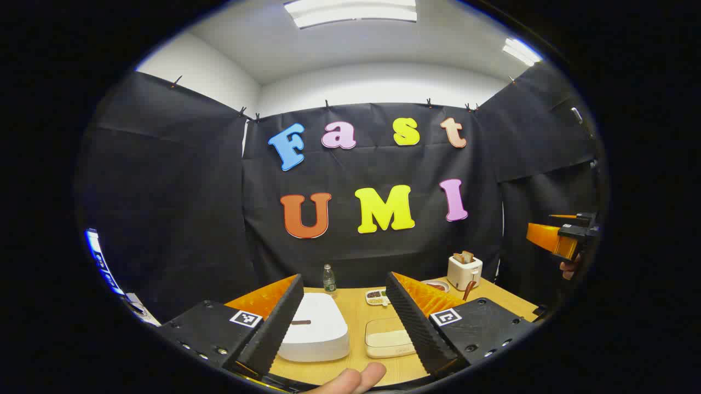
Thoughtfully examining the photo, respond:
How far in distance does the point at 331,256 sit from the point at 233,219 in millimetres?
617

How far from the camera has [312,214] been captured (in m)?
0.973

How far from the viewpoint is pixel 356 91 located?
4.591 ft

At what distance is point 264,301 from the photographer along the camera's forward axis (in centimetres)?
9.2

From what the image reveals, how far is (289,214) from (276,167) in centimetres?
35.0

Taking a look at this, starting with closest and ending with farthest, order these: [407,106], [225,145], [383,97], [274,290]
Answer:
[274,290]
[225,145]
[407,106]
[383,97]

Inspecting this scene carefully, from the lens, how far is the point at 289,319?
94 mm

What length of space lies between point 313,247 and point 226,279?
56.6cm

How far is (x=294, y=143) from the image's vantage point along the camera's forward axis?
102.2 cm

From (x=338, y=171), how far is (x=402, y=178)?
0.378 m

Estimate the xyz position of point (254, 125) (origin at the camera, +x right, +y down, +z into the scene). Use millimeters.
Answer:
(-686, -613, 1020)

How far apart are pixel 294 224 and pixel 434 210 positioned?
82.0 cm

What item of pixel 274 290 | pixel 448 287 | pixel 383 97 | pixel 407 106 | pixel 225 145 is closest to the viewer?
pixel 274 290

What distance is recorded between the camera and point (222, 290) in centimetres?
61.9

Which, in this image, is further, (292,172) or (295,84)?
(295,84)

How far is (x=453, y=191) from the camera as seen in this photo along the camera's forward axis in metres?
0.923

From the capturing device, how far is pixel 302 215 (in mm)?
971

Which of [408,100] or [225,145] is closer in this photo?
[225,145]

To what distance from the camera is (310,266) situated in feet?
3.013

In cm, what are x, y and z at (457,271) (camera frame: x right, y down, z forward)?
(49.6, 37.0, 62.5)

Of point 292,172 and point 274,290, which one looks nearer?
point 274,290

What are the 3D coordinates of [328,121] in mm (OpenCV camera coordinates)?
(-137, -587, 1032)

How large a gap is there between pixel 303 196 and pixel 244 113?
88.4 cm
